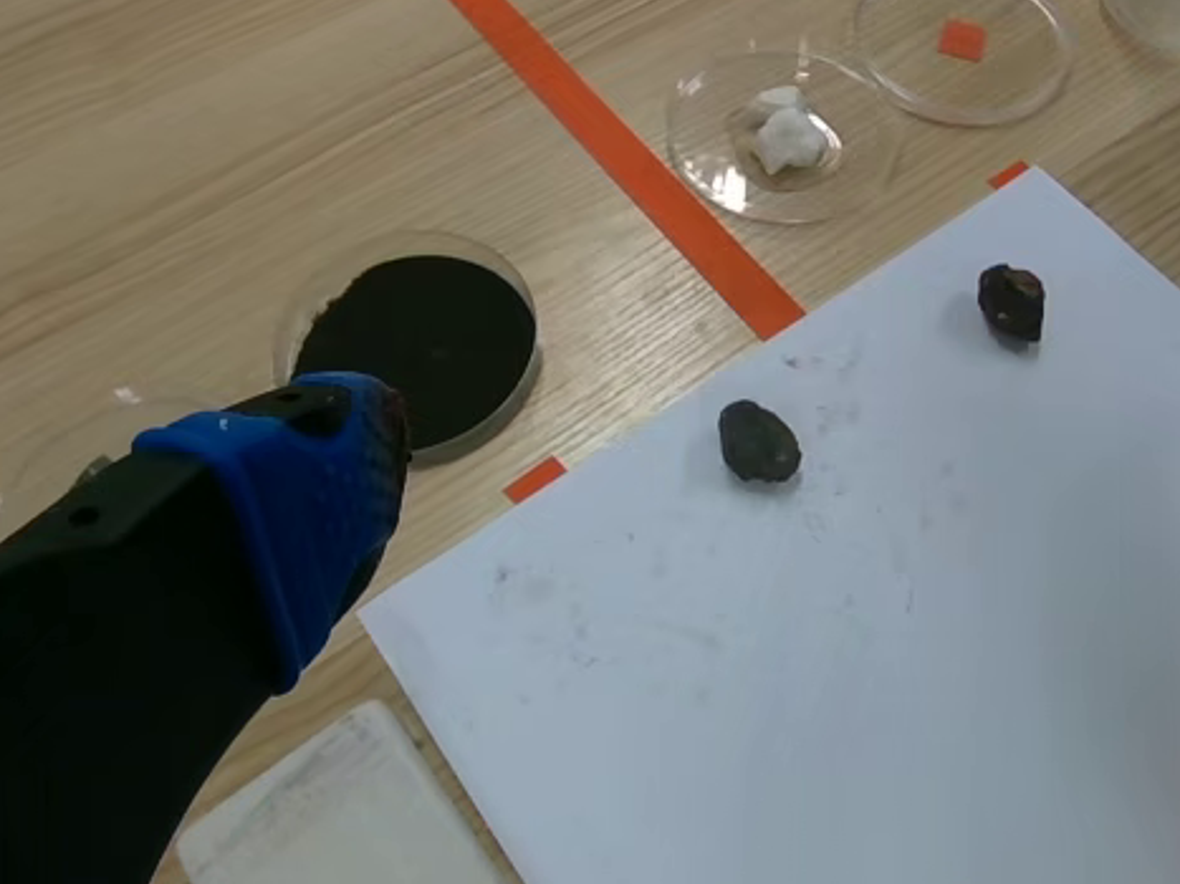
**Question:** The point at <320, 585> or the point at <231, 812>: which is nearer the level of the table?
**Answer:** point at <231, 812>

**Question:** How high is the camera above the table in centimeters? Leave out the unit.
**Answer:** 29.5

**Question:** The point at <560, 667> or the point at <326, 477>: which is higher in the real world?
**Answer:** point at <326, 477>

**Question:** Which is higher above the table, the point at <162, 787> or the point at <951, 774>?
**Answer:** point at <162, 787>

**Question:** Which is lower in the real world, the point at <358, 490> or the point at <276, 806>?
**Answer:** point at <276, 806>

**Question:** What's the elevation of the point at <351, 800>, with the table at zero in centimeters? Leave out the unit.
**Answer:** 1.5

